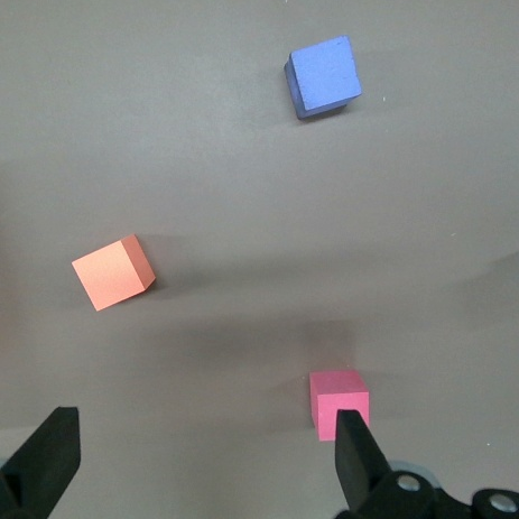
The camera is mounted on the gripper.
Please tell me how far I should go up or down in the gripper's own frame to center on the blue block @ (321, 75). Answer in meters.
up by 0.216 meters
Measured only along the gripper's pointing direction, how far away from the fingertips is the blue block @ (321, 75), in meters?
0.284 meters
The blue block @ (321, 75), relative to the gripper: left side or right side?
right
